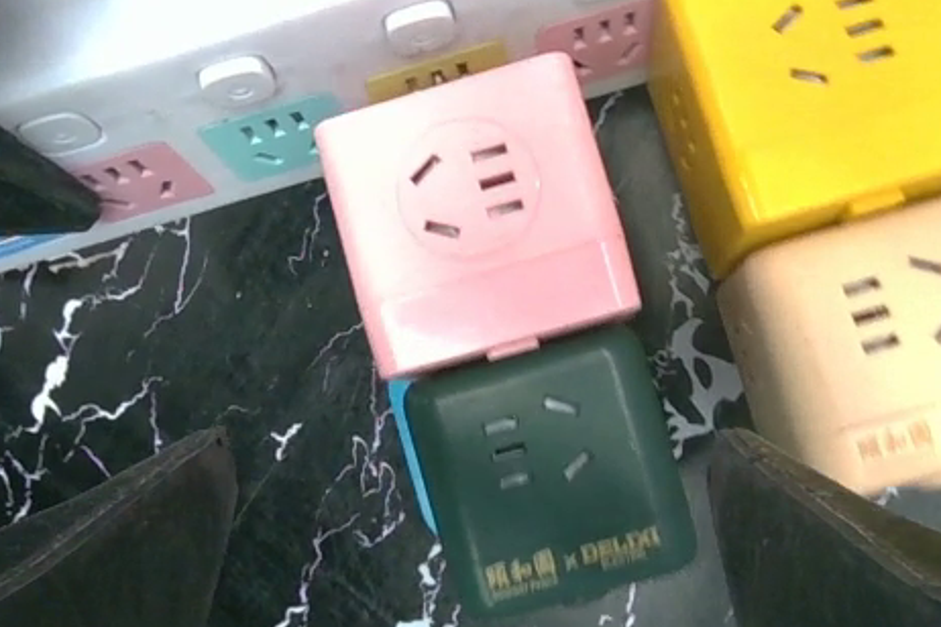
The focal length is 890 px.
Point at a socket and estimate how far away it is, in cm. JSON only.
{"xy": [889, 343], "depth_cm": 19.1}
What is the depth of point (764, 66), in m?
0.187
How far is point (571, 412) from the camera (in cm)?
19.6
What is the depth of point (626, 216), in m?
0.277
